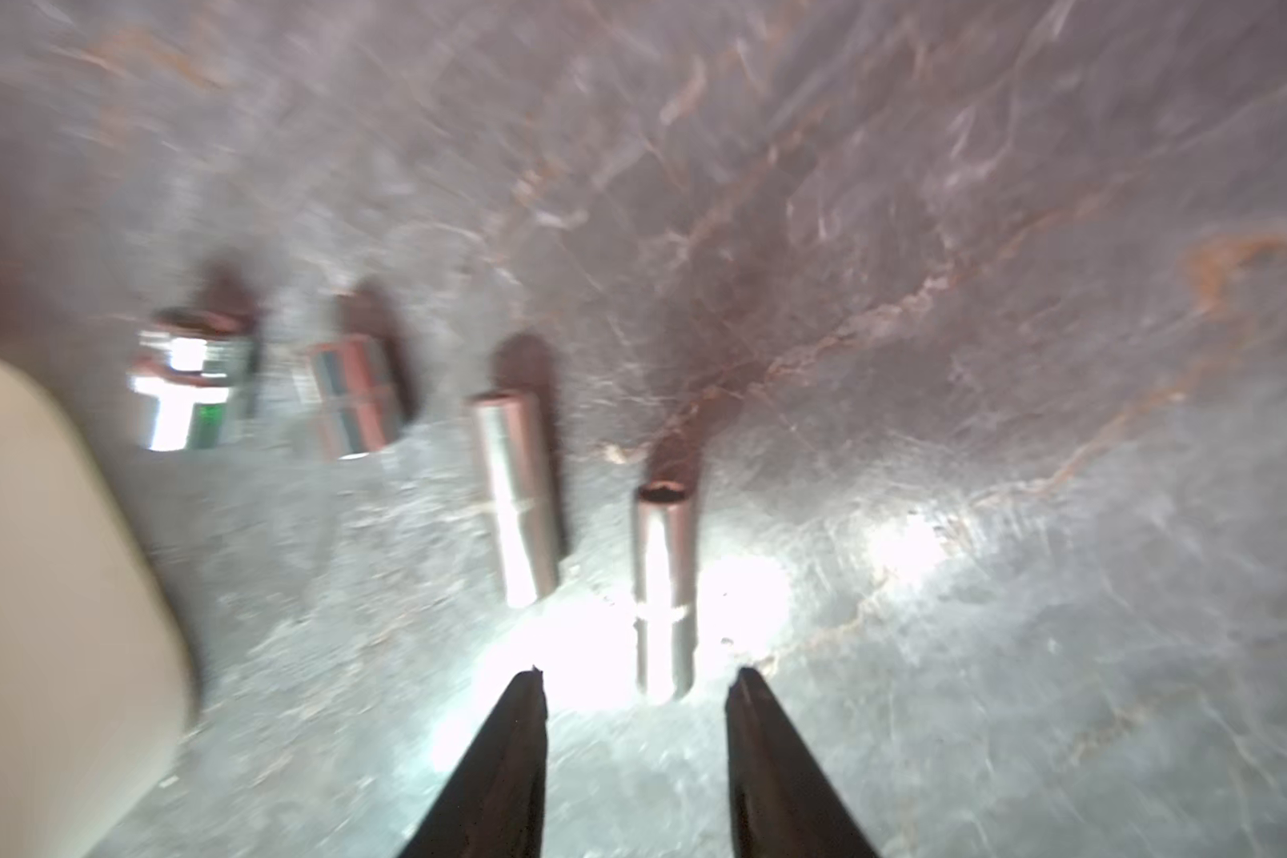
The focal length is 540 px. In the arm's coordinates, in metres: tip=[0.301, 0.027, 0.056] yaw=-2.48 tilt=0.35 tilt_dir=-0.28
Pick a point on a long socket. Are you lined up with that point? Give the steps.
Long socket: pixel (663, 584)
Spot straight below the gripper: (660, 606)
Gap right in the picture ≈ 0.000 m
Gap up in the picture ≈ 0.005 m
Picture right, in the arm's axes = (cos(yaw), sin(yaw)) = (cos(-2.48), sin(-2.48)) = (-0.789, -0.614)
Picture up, in the arm's axes = (-sin(yaw), cos(yaw)) = (0.614, -0.789)
Move = gap right × picture right + gap up × picture up = 0.000 × (-0.789, -0.614) + 0.005 × (0.614, -0.789) = (0.003, -0.004) m
New position = tip + move = (0.301, 0.027) + (0.003, -0.004) = (0.304, 0.023) m
Distance to move = √(0.003² + (-0.004)²) = 0.005 m
Lined up (within 0.02 m)? 0.005 < 0.02, so yes
